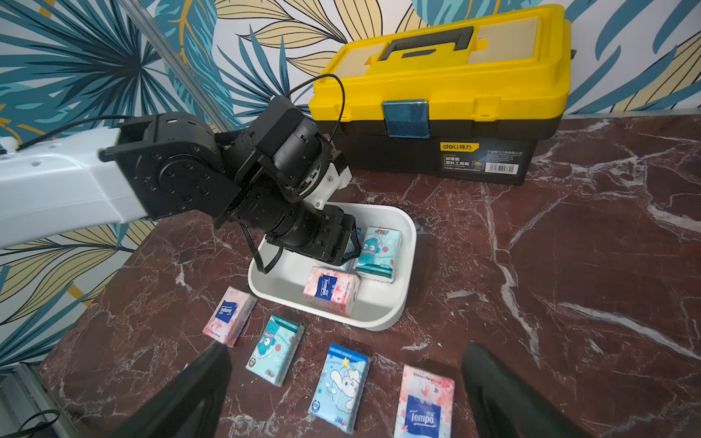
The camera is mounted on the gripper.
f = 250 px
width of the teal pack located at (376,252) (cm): 5.3
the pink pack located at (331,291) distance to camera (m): 0.356
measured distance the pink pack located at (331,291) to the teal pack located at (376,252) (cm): 8.5
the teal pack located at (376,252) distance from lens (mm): 367
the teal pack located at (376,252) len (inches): 3.0
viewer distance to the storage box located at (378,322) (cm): 27.8
